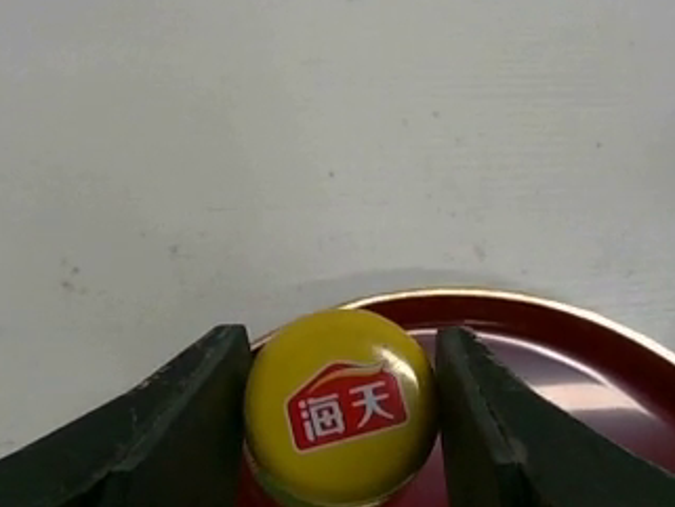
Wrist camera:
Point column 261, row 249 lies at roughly 34.5 centimetres from the camera.
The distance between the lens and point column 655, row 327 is 34.7 centimetres.
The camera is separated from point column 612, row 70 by 38.2 centimetres.
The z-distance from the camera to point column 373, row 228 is 35.2 centimetres.
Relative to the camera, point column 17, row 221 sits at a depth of 34.1 centimetres.
